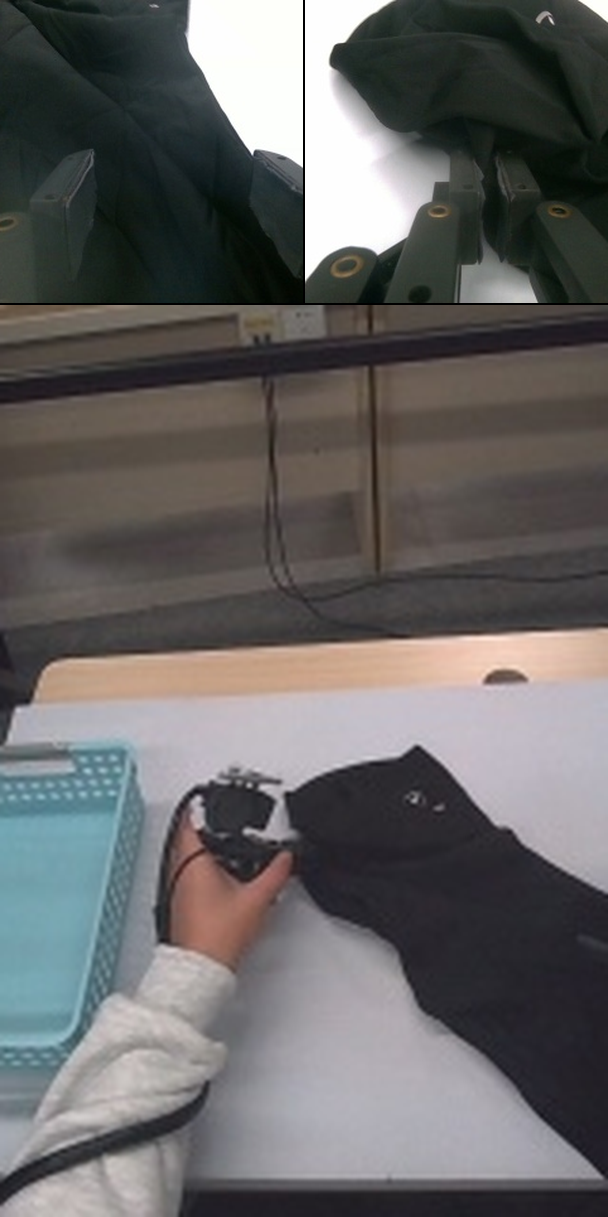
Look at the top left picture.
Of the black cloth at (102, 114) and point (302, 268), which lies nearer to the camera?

point (302, 268)

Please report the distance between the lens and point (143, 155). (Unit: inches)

7.1 inches

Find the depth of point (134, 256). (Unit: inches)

5.8 inches

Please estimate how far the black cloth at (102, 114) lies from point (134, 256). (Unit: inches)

4.1 inches

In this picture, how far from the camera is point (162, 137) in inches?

7.4 inches

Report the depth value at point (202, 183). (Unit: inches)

6.7 inches

